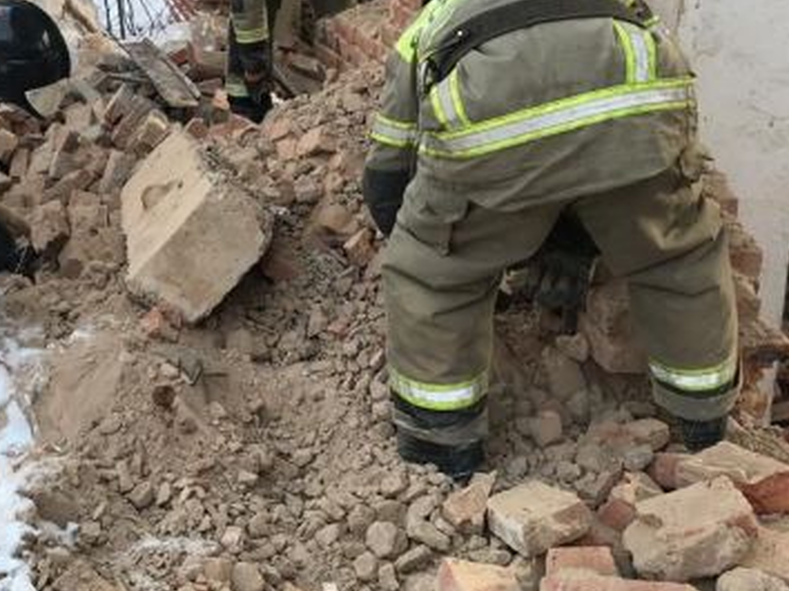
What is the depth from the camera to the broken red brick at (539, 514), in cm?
271.3
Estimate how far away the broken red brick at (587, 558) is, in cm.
256.6
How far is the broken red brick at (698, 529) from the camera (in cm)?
252.9
